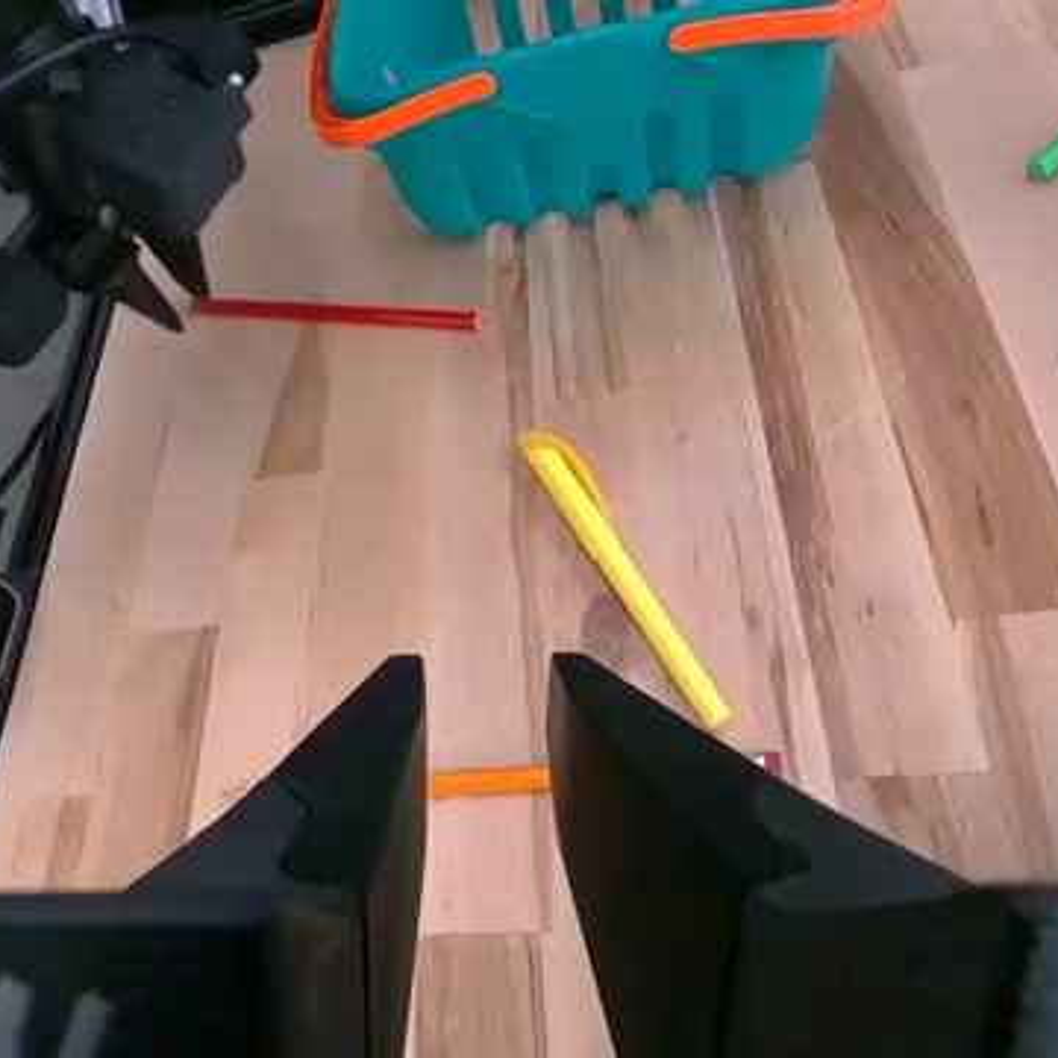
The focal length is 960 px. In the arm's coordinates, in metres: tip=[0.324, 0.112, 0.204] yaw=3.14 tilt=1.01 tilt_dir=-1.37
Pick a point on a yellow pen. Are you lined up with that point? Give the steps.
Yellow pen: at (553, 459)
Where the gripper would land if lowered vertically: (672, 1001)
Gap right in the picture ≈ -0.014 m
Gap up in the picture ≈ 0.189 m
Picture right, in the arm's axes = (cos(yaw), sin(yaw)) = (cos(3.14), sin(3.14)) = (-1.000, 0.002)
Picture up, in the arm's axes = (-sin(yaw), cos(yaw)) = (-0.002, -1.000)
Move = gap right × picture right + gap up × picture up = -0.014 × (-1.000, 0.002) + 0.189 × (-0.002, -1.000) = (0.014, -0.189) m
Goal = tip + move = (0.324, 0.112) + (0.014, -0.189) = (0.338, -0.077) m
Length of the move = √(0.014² + (-0.189)²) = 0.190 m
Lined up (within 0.02 m)? 0.190 ≥ 0.02, so no
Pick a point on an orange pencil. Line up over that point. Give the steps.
Orange pencil: at (483, 780)
Where the gripper would land if lowered vertically: (672, 1001)
Gap right in the picture ≈ -0.051 m
Gap up in the picture ≈ 0.070 m
Picture right, in the arm's axes = (cos(yaw), sin(yaw)) = (cos(3.14), sin(3.14)) = (-1.000, 0.002)
Picture up, in the arm's axes = (-sin(yaw), cos(yaw)) = (-0.002, -1.000)
Move = gap right × picture right + gap up × picture up = -0.051 × (-1.000, 0.002) + 0.070 × (-0.002, -1.000) = (0.051, -0.070) m
Goal = tip + move = (0.324, 0.112) + (0.051, -0.070) = (0.375, 0.042) m
Length of the move = √(0.051² + (-0.070)²) = 0.087 m
Lined up already (within 0.02 m)? 0.087 ≥ 0.02, so no
